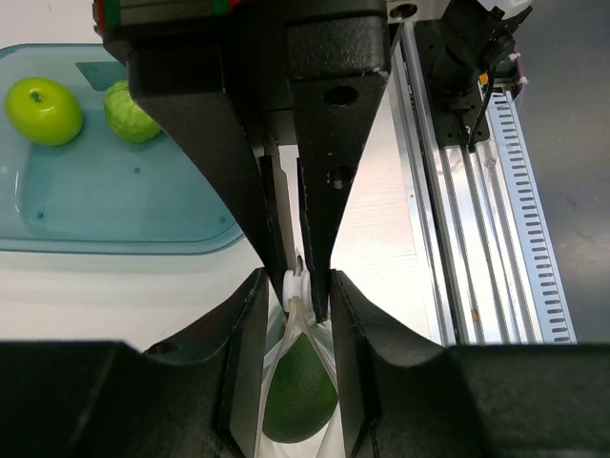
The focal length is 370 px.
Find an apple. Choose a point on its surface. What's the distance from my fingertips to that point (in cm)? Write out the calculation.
Where the fingertips would meet: pixel (301, 280), depth ≈ 14.9 cm
Apple: pixel (43, 110), depth ≈ 43.3 cm
Forward = object depth - fingertip depth = 43.3 - 14.9 = 28.4 cm
Right of the fingertips ≈ -30.8 cm
Down from the fingertips ≈ -16.3 cm
Total distance = √(forward² + right² + down²) = √(28.4² + (-30.8)² + (-16.3)²) = 45.0 cm
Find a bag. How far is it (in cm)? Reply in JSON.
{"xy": [316, 333], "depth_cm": 15.5}
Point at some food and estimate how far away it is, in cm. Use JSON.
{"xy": [128, 119], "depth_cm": 43.2}
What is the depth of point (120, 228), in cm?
46.7
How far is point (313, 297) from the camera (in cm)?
15.5
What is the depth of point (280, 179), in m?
0.15
